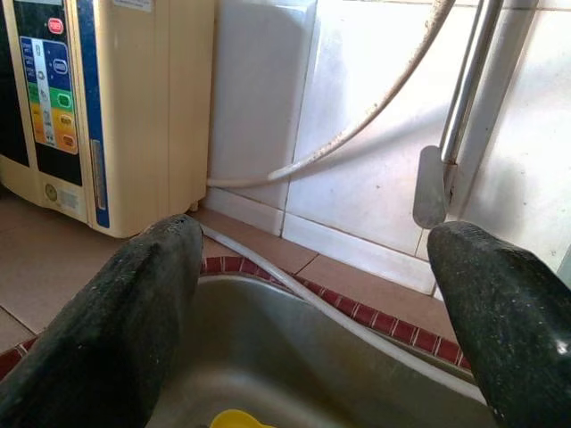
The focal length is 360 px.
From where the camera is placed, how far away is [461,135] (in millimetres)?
300

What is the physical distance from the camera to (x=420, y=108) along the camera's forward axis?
33.9 cm

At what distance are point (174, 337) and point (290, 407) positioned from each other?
1.149ft

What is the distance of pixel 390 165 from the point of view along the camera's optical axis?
0.367 meters

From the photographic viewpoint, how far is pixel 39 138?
357 millimetres

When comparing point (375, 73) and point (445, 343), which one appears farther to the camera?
point (375, 73)

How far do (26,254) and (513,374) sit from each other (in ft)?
1.348

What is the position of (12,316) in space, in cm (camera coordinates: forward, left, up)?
(27.8, 21.6, -8.7)

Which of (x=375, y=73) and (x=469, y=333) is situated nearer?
(x=469, y=333)

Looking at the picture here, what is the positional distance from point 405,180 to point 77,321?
13.74 inches

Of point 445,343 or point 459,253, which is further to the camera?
point 445,343

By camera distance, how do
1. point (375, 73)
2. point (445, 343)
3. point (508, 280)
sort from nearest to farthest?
1. point (508, 280)
2. point (445, 343)
3. point (375, 73)

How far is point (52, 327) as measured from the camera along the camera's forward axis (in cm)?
5.7

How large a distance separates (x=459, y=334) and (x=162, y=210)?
360mm

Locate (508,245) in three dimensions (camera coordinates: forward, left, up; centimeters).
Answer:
(7.7, -5.0, -0.8)

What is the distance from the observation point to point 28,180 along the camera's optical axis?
0.388m

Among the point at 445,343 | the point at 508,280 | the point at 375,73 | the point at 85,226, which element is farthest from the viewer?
the point at 85,226

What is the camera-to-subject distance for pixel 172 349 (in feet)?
0.248

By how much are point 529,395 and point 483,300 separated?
0.019 metres

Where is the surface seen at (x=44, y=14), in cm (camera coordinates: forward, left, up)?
(30.5, 20.8, 16.8)

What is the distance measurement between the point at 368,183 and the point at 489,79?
146 mm

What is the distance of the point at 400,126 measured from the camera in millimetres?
352

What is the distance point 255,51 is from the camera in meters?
0.408
